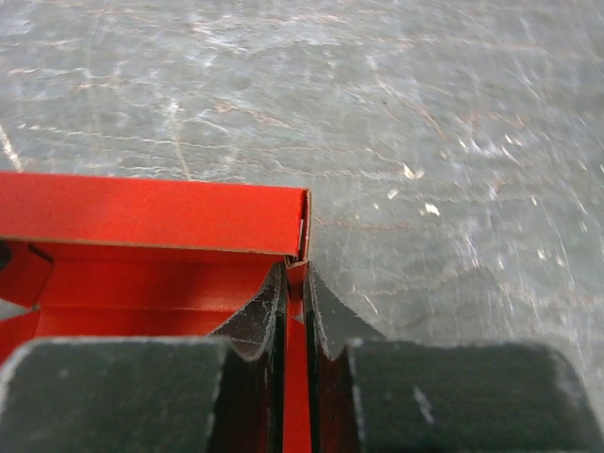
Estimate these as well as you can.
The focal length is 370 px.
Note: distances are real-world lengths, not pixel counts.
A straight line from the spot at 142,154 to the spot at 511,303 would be 21 cm long.
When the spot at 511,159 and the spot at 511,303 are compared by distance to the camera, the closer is the spot at 511,303.
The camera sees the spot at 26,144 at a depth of 20 cm.
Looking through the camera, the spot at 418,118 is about 23 cm away.
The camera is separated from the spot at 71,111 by 21 cm.
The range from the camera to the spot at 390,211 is 20 cm.
